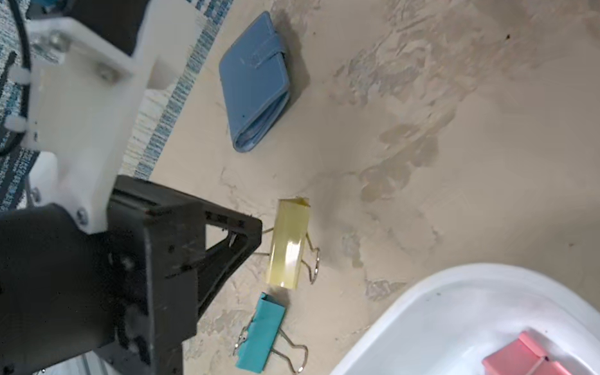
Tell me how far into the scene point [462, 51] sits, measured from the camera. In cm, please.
roughly 28.6 cm
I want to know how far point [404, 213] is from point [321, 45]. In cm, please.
roughly 17.4 cm
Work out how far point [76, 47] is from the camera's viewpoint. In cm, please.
roughly 14.7 cm
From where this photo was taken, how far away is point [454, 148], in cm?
roughly 26.4 cm
